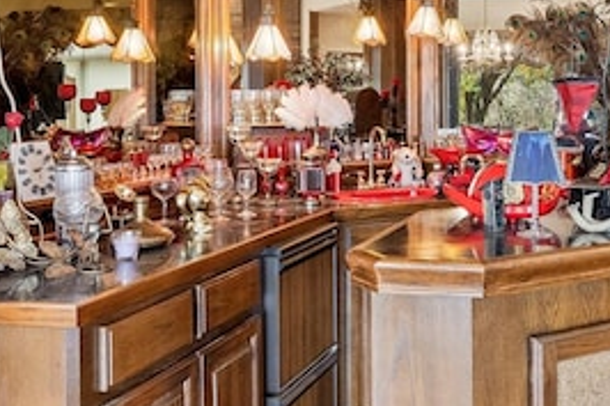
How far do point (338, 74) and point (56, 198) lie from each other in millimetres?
2175

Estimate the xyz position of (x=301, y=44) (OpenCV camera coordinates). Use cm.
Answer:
(-1, -71, 397)

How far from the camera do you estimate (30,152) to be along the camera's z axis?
2.31 meters

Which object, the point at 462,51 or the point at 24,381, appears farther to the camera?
the point at 462,51

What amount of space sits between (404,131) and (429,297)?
274 centimetres

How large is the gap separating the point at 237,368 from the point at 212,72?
60.9 inches

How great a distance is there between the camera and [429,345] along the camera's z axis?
1637mm

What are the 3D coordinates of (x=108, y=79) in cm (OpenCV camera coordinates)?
(-62, -41, 295)

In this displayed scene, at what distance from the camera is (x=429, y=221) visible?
205 cm

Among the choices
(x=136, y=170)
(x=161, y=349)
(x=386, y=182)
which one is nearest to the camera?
(x=161, y=349)

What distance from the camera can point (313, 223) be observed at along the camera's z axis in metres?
2.89

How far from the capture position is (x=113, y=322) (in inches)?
73.6

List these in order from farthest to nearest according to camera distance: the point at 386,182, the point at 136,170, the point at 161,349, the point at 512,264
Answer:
the point at 386,182
the point at 136,170
the point at 161,349
the point at 512,264

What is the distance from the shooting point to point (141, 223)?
7.89 feet

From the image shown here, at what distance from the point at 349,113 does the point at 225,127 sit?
516 millimetres

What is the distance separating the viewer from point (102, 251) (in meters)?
2.29

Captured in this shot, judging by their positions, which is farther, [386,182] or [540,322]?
[386,182]

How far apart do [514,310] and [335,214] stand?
4.94 ft

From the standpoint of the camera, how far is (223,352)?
235 centimetres

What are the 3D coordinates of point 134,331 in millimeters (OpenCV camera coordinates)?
(-341, 257, 1936)

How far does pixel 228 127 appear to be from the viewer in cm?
375

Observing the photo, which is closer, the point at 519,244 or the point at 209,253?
the point at 519,244

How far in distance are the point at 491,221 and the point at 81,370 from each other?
2.84ft
